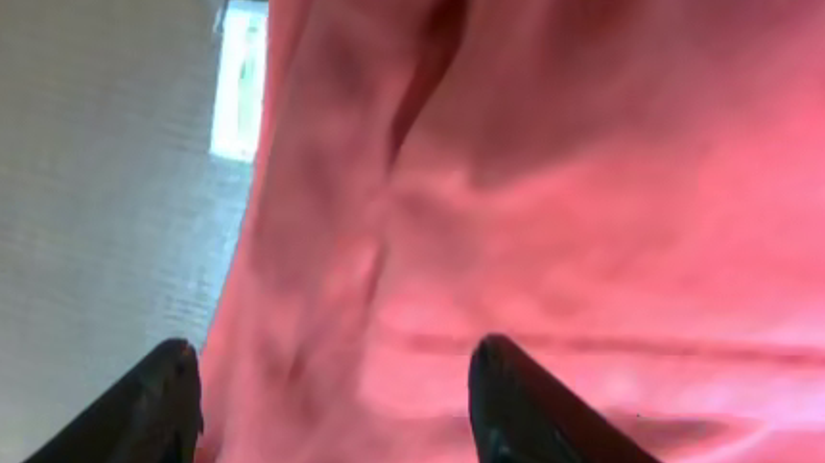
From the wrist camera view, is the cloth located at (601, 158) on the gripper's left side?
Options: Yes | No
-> No
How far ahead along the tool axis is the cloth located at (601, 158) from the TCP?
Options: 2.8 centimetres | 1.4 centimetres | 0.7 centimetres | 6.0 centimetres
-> 2.8 centimetres
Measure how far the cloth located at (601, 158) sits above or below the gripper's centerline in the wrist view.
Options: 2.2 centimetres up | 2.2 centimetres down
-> 2.2 centimetres up
